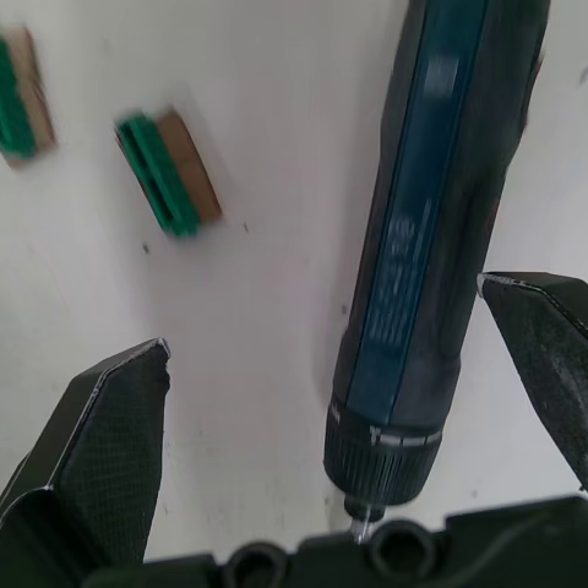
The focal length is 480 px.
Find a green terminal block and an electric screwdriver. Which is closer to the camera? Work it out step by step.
Green terminal block: pixel (140, 137), depth ≈ 15.4 cm
Electric screwdriver: pixel (469, 54), depth ≈ 10.9 cm
Depths: 10.9 < 15.4
Answer: electric screwdriver
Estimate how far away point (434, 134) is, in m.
0.12
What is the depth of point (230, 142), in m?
0.16
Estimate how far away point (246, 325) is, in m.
0.18
